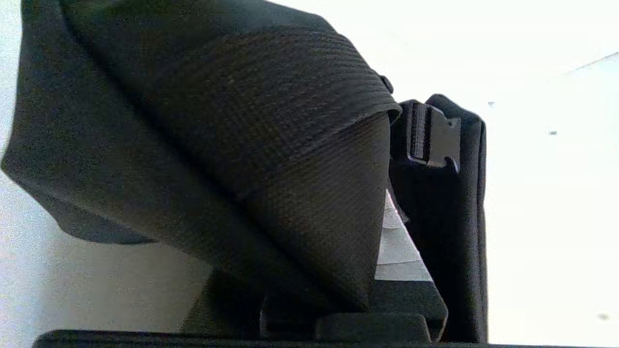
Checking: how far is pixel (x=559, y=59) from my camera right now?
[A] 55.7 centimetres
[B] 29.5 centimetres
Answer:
A
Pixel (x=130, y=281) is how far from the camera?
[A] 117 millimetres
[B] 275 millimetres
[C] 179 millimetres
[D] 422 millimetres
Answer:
C
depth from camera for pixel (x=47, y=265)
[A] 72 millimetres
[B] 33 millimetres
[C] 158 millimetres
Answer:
C
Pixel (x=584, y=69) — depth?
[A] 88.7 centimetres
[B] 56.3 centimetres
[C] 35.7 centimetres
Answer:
B
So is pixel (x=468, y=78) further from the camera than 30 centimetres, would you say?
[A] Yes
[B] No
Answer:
A
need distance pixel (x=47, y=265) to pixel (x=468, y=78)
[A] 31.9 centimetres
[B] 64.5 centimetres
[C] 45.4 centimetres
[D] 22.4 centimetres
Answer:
B
